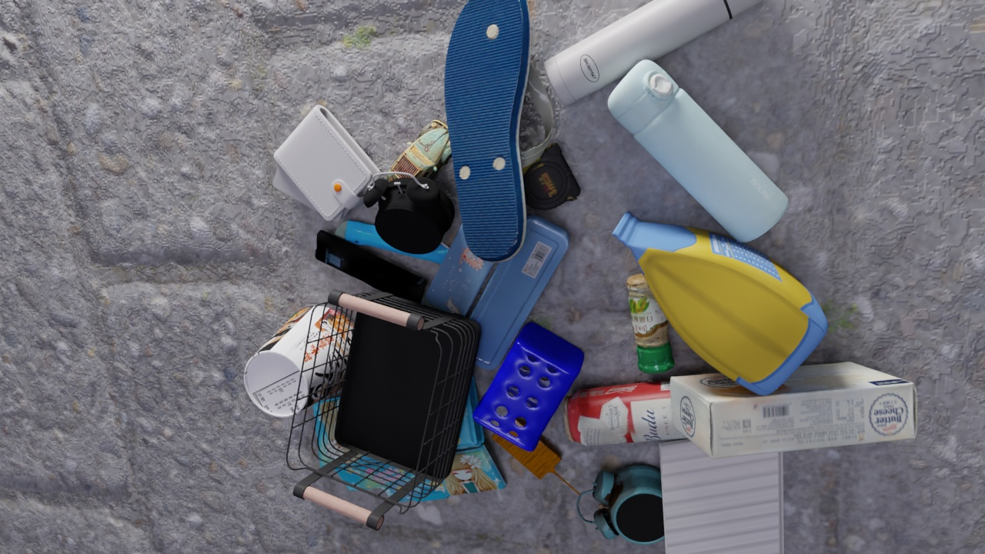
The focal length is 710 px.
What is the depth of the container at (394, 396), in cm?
80.8
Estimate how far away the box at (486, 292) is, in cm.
82.7
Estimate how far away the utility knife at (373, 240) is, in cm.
86.5
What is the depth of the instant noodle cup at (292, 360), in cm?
88.8
